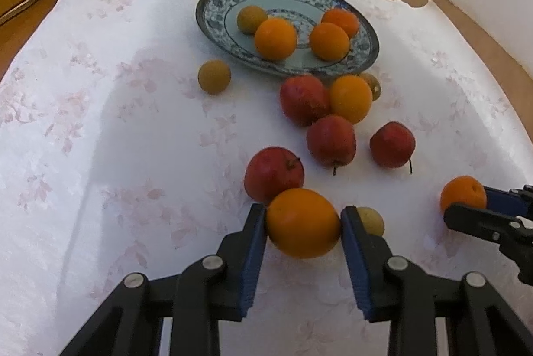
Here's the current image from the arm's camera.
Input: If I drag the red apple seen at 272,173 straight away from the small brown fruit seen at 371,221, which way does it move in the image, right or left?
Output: Left
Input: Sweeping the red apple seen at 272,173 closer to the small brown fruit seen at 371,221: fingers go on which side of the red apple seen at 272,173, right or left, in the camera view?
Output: Left
